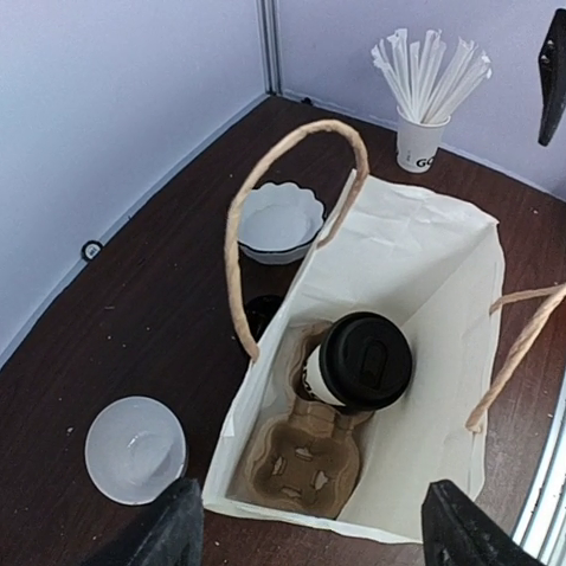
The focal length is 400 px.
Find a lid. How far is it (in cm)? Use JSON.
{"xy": [365, 354], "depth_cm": 33.6}
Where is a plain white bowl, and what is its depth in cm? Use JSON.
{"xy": [283, 213], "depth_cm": 59.4}
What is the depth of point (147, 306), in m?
0.526
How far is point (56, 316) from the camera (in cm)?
52.2
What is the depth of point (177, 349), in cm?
49.1
